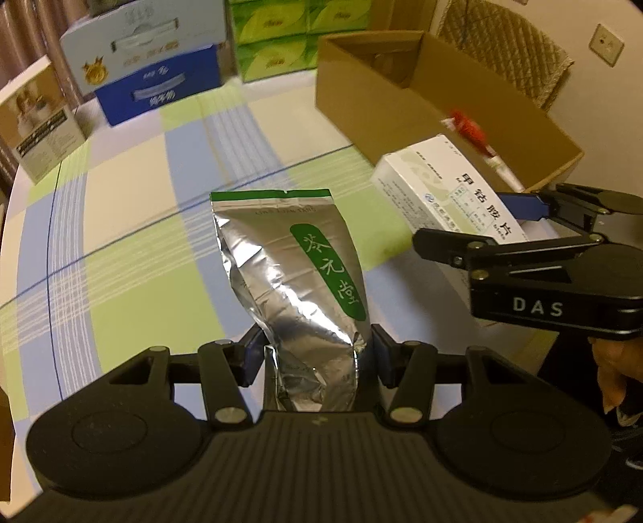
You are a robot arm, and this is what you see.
Query: The cardboard box near (361, 81) is further than the silver foil tea pouch near (289, 274) by how much, in millimetres? Digits only.
Result: 174
Query: Give me the depth of point (537, 356). (in millimetres) Digits only.
Result: 269
Query: If you measured from the camera, would point (427, 50) or point (500, 412) be closer?
Result: point (500, 412)
Query: I need to know which is nearer the camera, point (366, 433) or point (361, 190).
Result: point (366, 433)
Query: I need the actual distance from point (366, 433) to the cardboard box near (361, 81), not the on-screen one. (in millimetres) Digits only.
Result: 356
